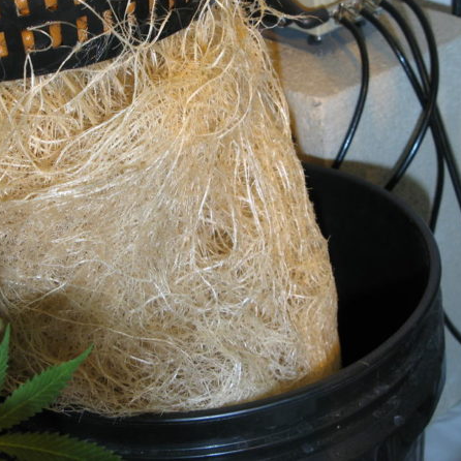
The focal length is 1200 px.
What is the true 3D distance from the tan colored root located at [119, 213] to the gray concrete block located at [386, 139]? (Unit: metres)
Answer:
My estimate is 0.400 metres.
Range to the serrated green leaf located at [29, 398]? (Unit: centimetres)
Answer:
Roughly 58.0 centimetres.
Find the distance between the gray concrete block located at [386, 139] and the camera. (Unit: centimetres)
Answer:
Close to 101.7 centimetres.
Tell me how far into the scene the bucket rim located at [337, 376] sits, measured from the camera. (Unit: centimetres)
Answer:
70.5 centimetres.
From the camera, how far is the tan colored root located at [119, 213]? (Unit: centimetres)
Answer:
Roughly 68.6 centimetres.
